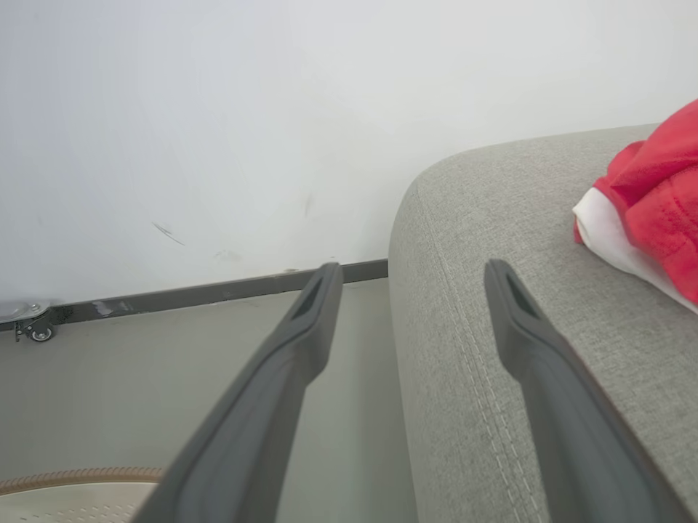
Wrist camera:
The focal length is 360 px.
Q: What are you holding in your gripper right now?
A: I'm not holding anything; my gripper is open and empty.
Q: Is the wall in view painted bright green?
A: No, it's white.
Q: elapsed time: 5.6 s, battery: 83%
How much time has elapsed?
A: The elapsed time is 5.6 s.
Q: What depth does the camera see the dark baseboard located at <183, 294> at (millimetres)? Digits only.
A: 806
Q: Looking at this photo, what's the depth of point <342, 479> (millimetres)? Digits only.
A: 471
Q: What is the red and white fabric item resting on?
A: On the grey upholstered surface.
